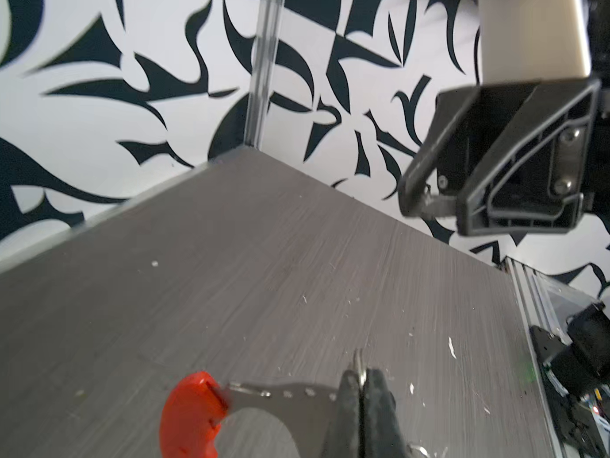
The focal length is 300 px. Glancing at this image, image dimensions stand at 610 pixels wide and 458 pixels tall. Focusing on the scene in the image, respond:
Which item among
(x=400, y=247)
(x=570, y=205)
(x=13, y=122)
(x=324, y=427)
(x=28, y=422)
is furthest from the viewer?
(x=400, y=247)

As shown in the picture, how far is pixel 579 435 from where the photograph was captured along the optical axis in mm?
369

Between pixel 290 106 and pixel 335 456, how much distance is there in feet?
2.529

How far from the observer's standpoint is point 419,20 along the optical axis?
1.802 ft

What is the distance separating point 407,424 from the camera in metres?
0.356

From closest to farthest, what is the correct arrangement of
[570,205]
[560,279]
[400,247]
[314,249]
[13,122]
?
1. [570,205]
2. [13,122]
3. [314,249]
4. [400,247]
5. [560,279]

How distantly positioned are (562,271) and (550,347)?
0.938 feet

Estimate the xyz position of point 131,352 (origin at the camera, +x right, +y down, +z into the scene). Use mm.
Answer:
(-181, 124, 366)

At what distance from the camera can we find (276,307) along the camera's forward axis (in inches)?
17.45

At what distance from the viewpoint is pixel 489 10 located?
129mm

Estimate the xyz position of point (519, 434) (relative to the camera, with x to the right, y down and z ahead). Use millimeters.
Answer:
(294, 264, 367)

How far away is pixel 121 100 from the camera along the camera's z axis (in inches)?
19.29

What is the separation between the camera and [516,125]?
0.338 feet

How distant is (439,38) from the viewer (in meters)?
0.547

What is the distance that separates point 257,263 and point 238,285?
1.99 inches

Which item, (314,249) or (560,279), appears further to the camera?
(560,279)

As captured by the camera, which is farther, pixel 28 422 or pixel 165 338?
pixel 165 338

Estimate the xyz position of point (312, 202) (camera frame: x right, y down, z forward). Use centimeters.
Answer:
(2.2, -5.6, 66.5)

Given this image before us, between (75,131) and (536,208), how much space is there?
0.537m

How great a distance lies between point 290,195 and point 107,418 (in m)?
0.443

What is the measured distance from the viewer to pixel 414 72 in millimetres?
595

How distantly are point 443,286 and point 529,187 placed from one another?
48.5cm

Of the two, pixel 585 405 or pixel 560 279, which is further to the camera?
pixel 560 279
